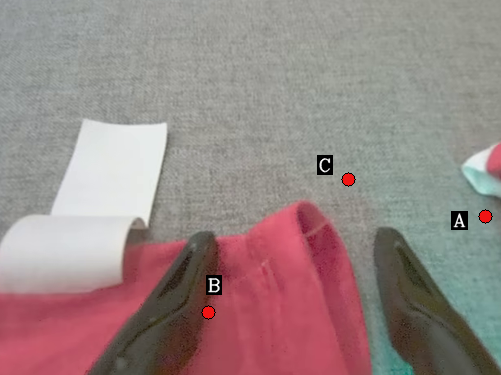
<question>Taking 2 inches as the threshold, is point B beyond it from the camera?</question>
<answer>yes</answer>
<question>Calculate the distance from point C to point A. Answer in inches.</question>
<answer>1.5 inches</answer>
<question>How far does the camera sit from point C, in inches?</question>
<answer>4.4 inches</answer>
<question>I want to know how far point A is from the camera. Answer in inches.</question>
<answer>4.1 inches</answer>
